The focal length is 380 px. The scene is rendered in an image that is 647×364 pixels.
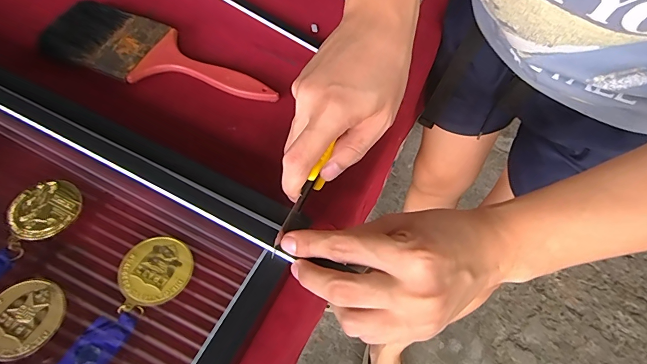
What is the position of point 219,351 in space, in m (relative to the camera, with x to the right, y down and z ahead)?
(-0.062, 0.101, 0.228)

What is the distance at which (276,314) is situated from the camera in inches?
10.95

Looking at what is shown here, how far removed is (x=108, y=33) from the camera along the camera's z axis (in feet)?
1.333

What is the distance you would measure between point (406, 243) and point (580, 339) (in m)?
1.093

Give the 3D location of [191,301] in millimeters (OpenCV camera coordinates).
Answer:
(-99, 89, 285)

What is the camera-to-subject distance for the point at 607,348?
39.82 inches

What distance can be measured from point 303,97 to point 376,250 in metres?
0.114

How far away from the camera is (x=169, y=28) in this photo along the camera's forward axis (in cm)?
42.6

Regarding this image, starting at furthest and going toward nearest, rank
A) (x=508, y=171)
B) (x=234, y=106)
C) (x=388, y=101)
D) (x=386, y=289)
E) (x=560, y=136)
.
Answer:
(x=508, y=171)
(x=560, y=136)
(x=234, y=106)
(x=388, y=101)
(x=386, y=289)

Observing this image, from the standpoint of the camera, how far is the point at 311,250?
24.3 cm

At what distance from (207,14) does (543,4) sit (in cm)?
36.6

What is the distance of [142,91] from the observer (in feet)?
1.274

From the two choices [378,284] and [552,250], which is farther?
[552,250]

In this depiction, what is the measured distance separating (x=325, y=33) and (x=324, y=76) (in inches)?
9.53

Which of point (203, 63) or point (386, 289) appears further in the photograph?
point (203, 63)

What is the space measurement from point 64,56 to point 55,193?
17.8 cm

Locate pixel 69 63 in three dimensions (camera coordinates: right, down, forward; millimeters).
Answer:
(-260, -121, 389)

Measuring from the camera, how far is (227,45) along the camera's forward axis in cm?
43.9

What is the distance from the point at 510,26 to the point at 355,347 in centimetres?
84.8

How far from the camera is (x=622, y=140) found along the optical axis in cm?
38.3

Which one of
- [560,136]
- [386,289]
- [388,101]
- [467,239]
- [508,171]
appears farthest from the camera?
[508,171]

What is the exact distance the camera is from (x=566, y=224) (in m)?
0.242
